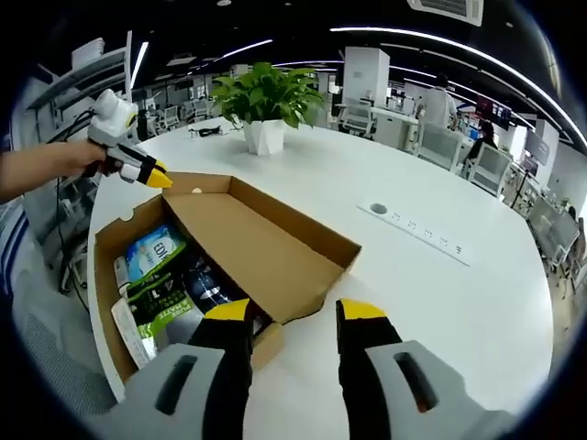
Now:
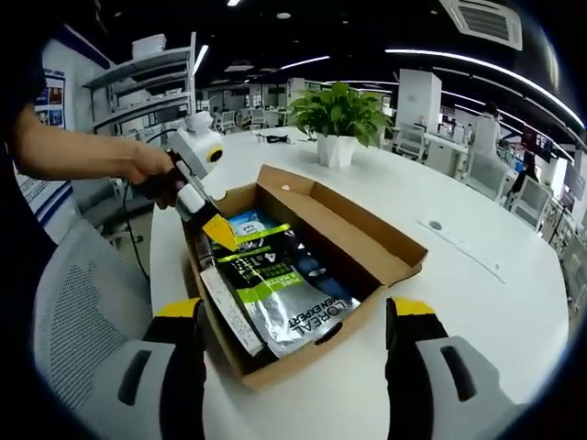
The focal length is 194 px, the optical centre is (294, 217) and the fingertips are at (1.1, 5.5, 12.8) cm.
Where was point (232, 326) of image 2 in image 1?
[138, 365]
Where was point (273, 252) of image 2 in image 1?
[171, 279]
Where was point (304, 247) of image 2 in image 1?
[201, 266]
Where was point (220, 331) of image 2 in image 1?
[126, 372]
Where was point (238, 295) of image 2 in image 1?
[139, 332]
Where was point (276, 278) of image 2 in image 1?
[169, 309]
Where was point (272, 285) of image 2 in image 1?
[164, 318]
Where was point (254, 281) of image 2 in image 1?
[152, 315]
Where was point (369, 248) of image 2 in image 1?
[287, 251]
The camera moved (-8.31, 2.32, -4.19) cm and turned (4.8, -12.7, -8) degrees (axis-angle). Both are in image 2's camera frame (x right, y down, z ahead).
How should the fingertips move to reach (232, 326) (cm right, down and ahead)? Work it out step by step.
Same point in image 1: (138, 365)
Lens distortion: too large to triangulate
Estimated depth ≈ 15.6 cm
Right of the camera ≈ -5.9 cm
Down from the camera ≈ 10.3 cm
From the fingertips = (right, down, depth) - fingertips = (-5.9, 10.3, 15.6) - (1.1, 5.5, 12.8) = (-7.0, 4.8, 2.8) cm
Would the fingertips close on that exact spot? no
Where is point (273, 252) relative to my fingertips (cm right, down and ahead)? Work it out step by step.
Same point in image 1: (171, 279)
Lens distortion: too large to triangulate
Estimated depth ≈ 25.4 cm
Right of the camera = (x - centre x) × depth / focal length = (273 - 294) × 25.4 / 194 = -2.7 cm
Down from the camera = (y - centre y) × depth / focal length = (252 - 217) × 25.4 / 194 = 4.6 cm
From the fingertips = (right, down, depth) - fingertips = (-2.7, 4.6, 25.4) - (1.1, 5.5, 12.8) = (-3.8, -0.9, 12.6) cm
Would the fingertips close on that exact spot? no
